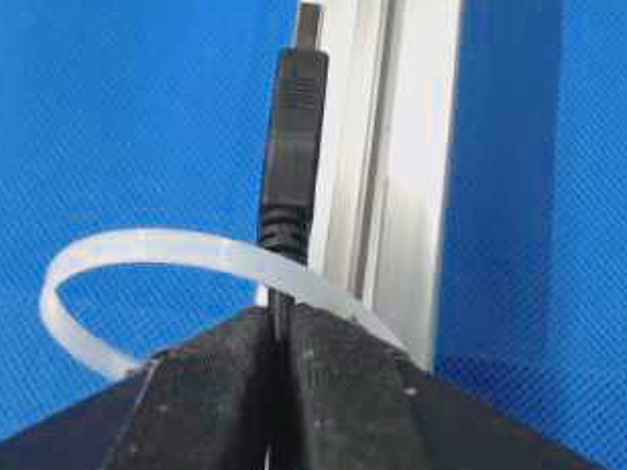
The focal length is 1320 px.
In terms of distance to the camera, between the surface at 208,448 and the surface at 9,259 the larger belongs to the surface at 9,259.
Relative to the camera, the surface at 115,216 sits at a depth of 25.0 cm.
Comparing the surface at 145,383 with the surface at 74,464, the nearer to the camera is the surface at 74,464.
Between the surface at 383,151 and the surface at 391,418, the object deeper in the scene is the surface at 383,151.
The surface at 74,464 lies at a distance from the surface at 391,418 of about 2.6 cm.
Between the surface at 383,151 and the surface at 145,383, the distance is 11.9 cm.
